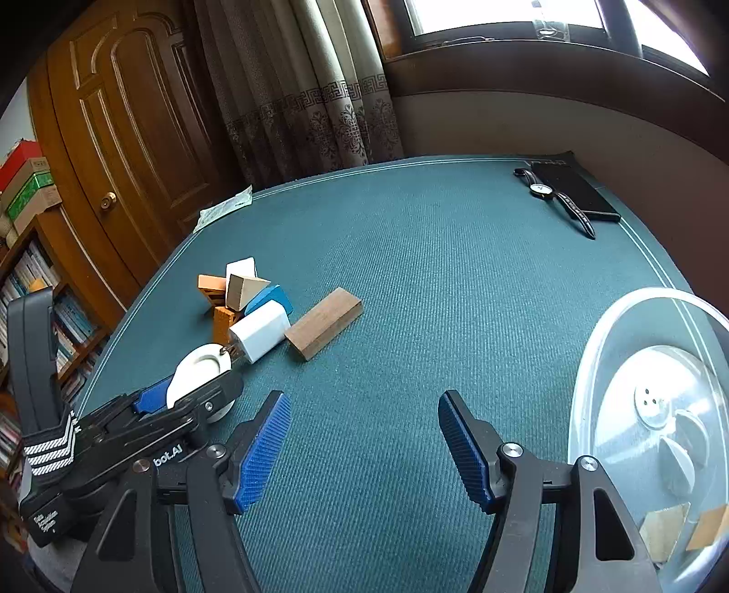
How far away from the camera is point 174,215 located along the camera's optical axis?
86.8 centimetres

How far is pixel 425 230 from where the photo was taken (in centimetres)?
27.8

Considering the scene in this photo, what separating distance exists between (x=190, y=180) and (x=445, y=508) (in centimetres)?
122.6

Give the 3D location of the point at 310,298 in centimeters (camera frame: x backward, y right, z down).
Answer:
(-25.0, -5.0, -2.0)

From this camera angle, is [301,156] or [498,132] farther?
[301,156]

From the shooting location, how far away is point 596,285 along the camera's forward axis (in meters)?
0.176

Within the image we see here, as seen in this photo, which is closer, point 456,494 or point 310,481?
point 456,494

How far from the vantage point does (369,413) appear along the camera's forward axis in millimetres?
164

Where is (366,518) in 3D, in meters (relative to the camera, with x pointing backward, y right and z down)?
(-0.121, 0.000, 0.103)

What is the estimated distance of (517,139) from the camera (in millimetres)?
412

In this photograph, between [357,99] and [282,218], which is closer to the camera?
[282,218]

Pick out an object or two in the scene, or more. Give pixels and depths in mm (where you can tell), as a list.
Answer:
- paper packet [226,208]: 515 mm
- black case [588,196]: 248 mm
- watch [554,194]: 261 mm
- clear plastic bowl [606,356]

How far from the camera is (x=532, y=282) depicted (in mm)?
197

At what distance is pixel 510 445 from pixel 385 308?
0.513 feet

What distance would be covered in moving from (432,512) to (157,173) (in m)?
1.237

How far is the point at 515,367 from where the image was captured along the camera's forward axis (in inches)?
6.18

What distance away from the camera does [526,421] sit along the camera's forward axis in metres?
0.133

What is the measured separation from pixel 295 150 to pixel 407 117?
36.5cm
